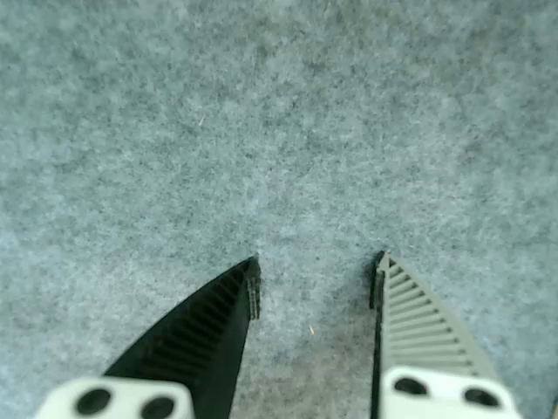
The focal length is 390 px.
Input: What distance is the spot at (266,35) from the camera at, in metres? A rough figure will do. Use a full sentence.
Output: Looking through the camera, the spot at (266,35) is about 0.13 m away.
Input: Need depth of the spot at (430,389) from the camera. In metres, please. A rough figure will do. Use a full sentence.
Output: The z-distance from the camera to the spot at (430,389) is 0.07 m.
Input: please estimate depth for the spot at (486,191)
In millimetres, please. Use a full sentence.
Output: The depth of the spot at (486,191) is 143 mm.
